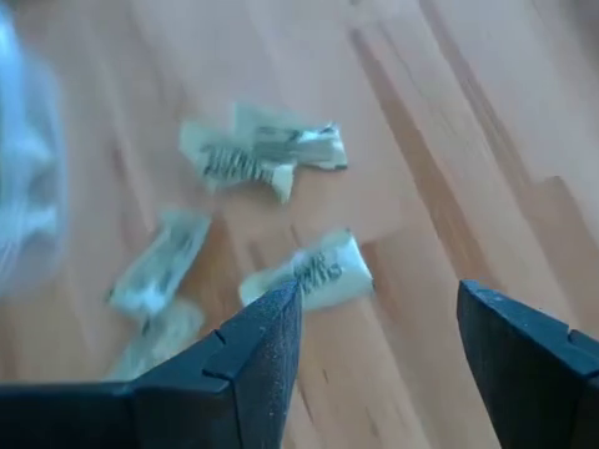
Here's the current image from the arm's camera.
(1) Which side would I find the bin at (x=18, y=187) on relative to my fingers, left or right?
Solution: Left, that's it.
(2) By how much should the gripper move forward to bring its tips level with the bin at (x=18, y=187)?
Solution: It's 9.8 cm.
